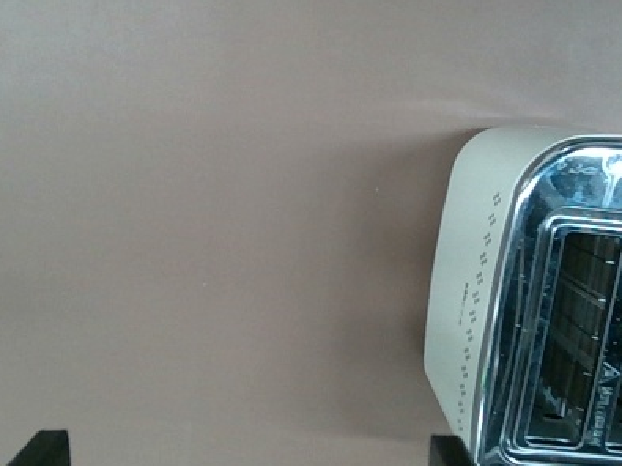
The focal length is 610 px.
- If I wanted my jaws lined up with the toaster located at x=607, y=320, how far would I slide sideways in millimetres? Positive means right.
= 201
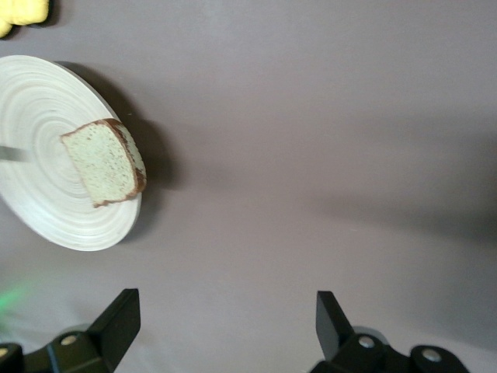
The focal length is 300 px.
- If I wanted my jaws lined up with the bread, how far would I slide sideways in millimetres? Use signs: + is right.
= -180
